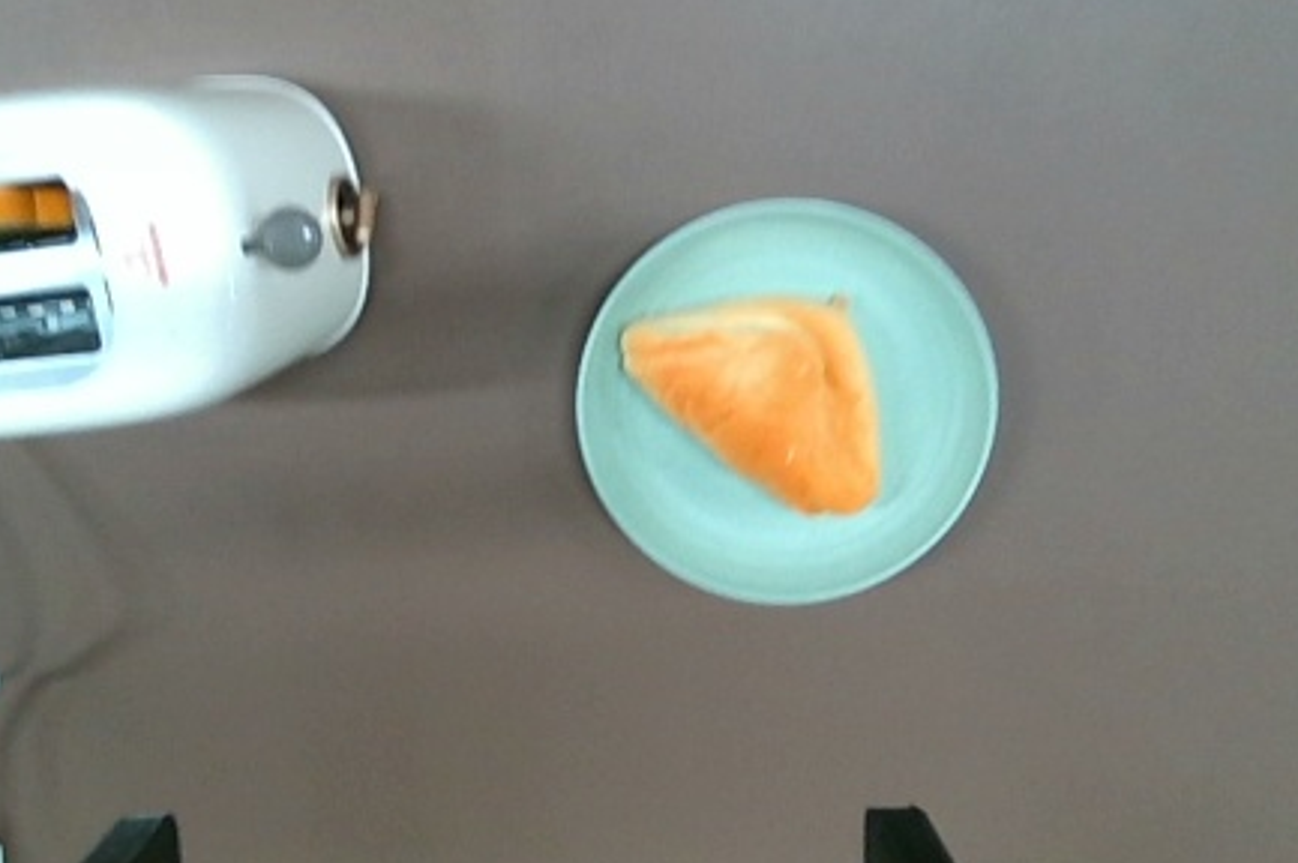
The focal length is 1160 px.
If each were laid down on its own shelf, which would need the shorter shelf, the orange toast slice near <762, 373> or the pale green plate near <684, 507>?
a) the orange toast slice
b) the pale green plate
a

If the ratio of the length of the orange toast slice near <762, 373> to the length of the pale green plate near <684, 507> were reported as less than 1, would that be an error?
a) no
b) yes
a

